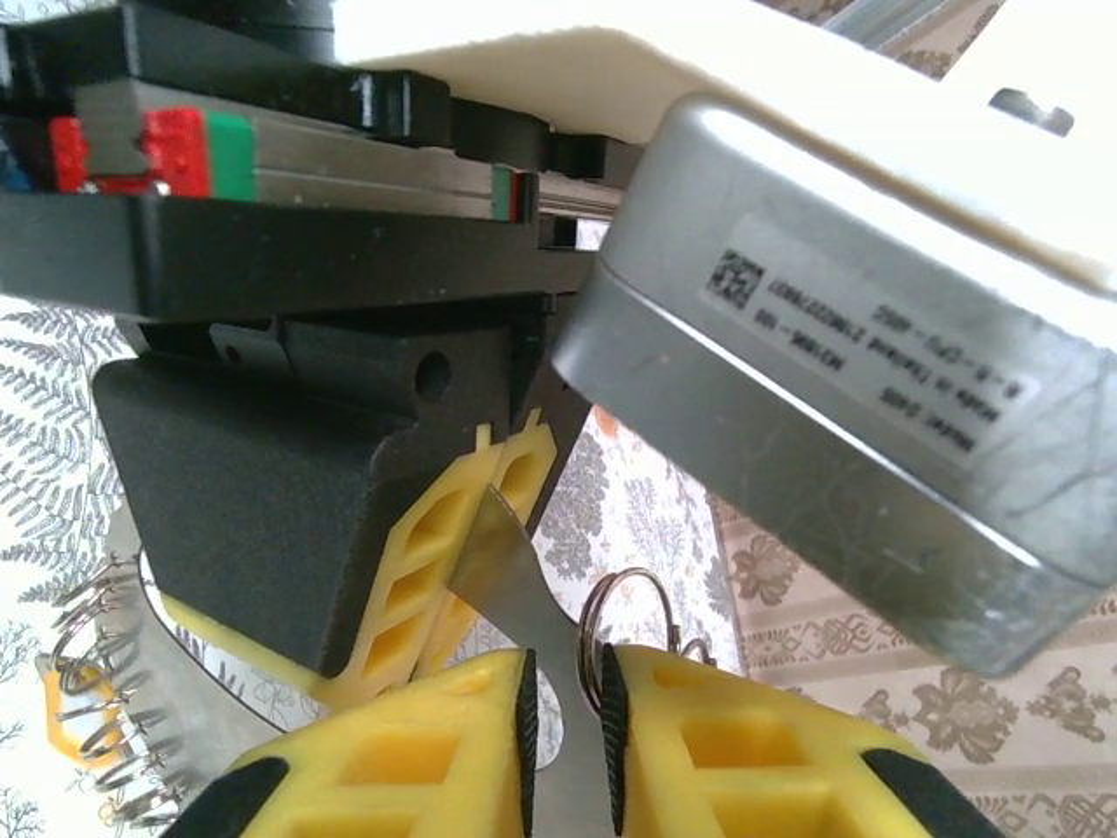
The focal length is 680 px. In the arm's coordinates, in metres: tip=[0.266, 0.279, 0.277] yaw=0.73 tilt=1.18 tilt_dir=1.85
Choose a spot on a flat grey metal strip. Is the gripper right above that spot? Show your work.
Flat grey metal strip: pixel (498, 559)
Where the gripper would land: (538, 684)
Gap right in the picture ≈ -0.007 m
Gap up in the picture ≈ 0.017 m
Picture right, in the arm's axes = (cos(yaw), sin(yaw)) = (cos(0.73), sin(0.73)) = (0.745, 0.667)
Picture up, in the arm's axes = (-sin(yaw), cos(yaw)) = (-0.667, 0.745)
Move = gap right * picture right + gap up * picture up = -0.007 * (0.745, 0.667) + 0.017 * (-0.667, 0.745) = (-0.017, 0.008) m
New position = tip + move = (0.266, 0.279) + (-0.017, 0.008) = (0.249, 0.287) m
Distance to move = sqrt((-0.017)^2 + 0.008^2) = 0.019 m
Lined up (within 0.02 m)? 0.019 < 0.02, so yes
